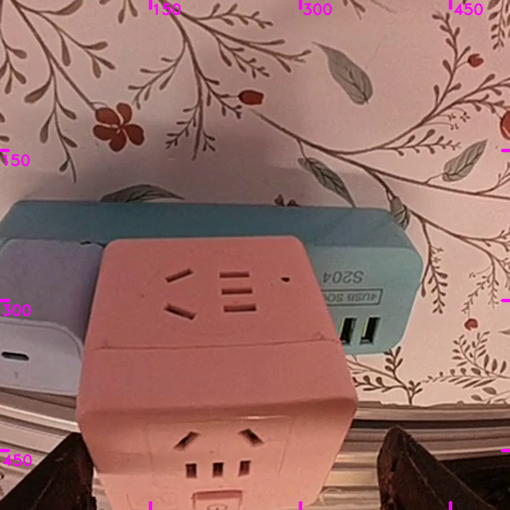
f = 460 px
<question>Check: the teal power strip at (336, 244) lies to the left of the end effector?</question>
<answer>no</answer>
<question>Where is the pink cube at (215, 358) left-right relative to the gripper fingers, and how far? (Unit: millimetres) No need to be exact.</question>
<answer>4 millimeters left</answer>
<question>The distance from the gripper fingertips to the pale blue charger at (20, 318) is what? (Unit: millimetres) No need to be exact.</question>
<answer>63 millimeters</answer>
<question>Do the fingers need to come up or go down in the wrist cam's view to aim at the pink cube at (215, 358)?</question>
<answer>up</answer>
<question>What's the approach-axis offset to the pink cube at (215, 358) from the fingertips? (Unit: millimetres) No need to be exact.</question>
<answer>12 millimeters</answer>
